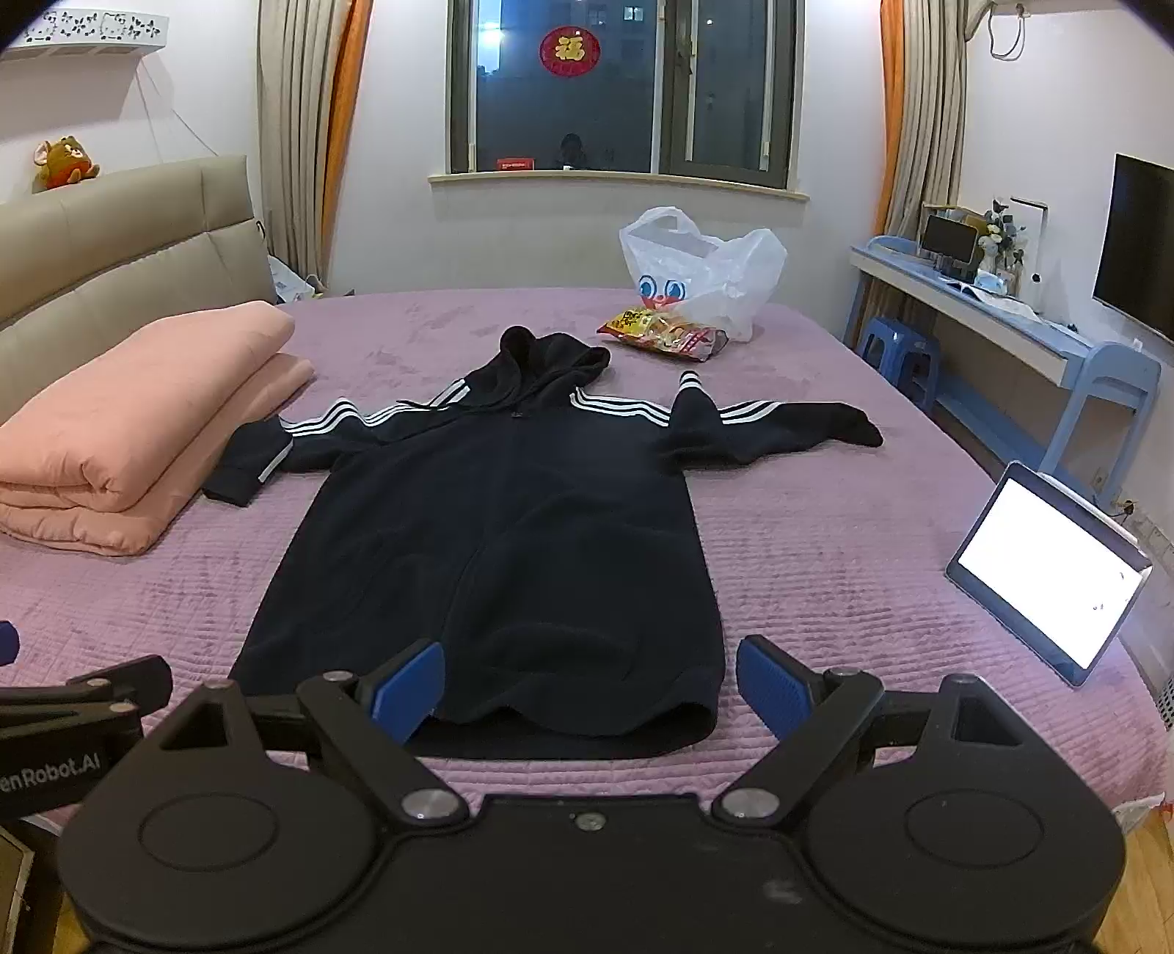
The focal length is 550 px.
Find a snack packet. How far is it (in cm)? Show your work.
Position in the image: (663, 334)
Opposite edges: (612, 318), (718, 351)
Size in pixels = √((718 − 612)² + (351 − 318)²) = 111 px
Physical size ≈ 24.9 cm
Distance = focal length × physical size ÷ size in pixels = 550 × 24.9 ÷ 111 = 123.4 cm
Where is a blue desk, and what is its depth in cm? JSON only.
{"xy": [1013, 322], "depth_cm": 118.3}
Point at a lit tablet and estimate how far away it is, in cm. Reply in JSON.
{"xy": [1048, 572], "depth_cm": 48.3}
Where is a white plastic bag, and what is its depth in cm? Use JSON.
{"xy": [698, 271], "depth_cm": 132.9}
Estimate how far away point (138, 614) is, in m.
0.477
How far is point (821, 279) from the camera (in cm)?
225.8
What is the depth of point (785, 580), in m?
0.574
